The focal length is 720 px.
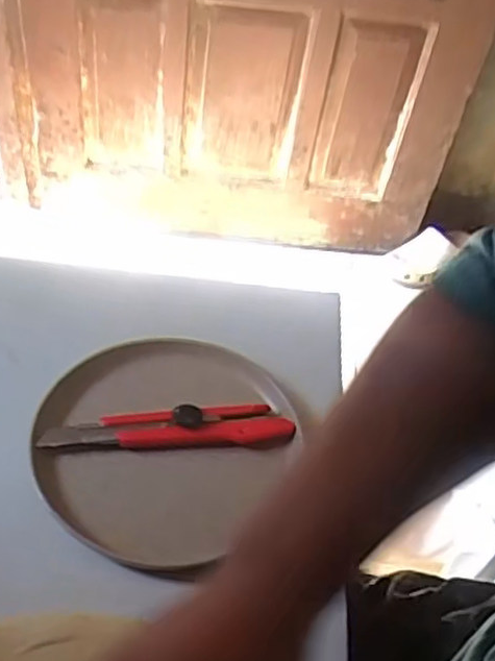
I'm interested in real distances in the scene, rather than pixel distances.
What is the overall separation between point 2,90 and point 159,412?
135.7 centimetres

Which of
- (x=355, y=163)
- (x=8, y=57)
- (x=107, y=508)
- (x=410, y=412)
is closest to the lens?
(x=410, y=412)

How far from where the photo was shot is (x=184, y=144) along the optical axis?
1.681 metres

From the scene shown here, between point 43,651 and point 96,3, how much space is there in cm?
135.9

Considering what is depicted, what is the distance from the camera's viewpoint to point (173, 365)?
1.806 ft

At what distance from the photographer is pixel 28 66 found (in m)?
1.548

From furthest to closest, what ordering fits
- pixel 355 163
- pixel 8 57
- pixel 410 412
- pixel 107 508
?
pixel 355 163, pixel 8 57, pixel 107 508, pixel 410 412

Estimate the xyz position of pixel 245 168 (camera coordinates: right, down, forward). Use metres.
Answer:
(-0.011, -0.359, 1.721)

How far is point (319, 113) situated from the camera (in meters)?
1.676

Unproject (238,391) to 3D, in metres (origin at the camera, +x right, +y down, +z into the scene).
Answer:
(-0.008, 0.047, 0.542)

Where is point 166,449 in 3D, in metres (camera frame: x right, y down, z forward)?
(-0.059, 0.087, 0.509)

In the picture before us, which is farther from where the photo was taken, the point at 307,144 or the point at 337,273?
the point at 337,273

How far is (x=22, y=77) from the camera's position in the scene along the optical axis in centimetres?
157.7

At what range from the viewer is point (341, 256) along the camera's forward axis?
1.897 metres

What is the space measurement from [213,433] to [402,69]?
1342 millimetres

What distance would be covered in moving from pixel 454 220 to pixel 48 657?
190.7 cm

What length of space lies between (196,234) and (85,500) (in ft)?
4.928

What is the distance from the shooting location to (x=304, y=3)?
151.1 centimetres

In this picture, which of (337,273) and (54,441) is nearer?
(54,441)

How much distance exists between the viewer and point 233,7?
1.478m

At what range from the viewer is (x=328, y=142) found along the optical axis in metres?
1.736

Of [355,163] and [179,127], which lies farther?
[355,163]

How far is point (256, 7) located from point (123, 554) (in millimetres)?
1294
